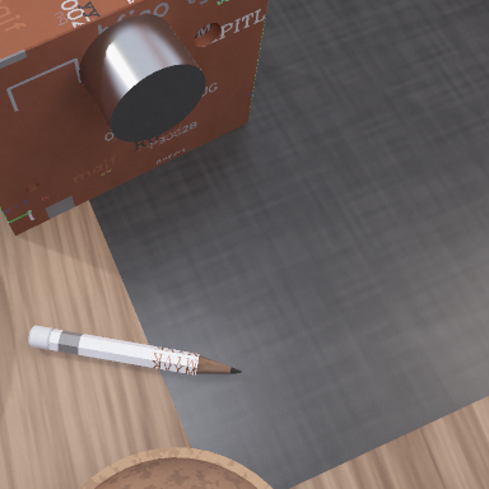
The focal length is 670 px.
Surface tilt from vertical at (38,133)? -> 0 deg
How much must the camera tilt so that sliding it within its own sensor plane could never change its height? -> 24 deg
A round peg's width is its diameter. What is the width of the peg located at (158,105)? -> 4 cm
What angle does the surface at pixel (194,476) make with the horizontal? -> 50 deg
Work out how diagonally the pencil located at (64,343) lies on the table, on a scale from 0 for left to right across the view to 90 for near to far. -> 8 deg
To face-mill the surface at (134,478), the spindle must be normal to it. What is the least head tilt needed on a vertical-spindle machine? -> 57 deg
